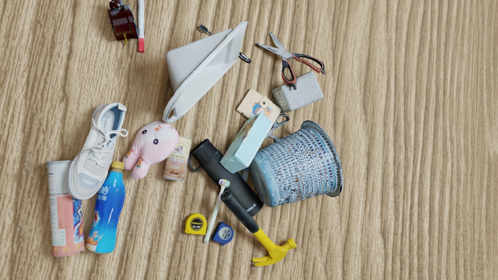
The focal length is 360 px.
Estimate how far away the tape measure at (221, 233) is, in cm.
98.9
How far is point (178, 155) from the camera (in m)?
0.91
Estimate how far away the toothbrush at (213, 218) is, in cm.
95.7
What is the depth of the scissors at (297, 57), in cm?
104.4
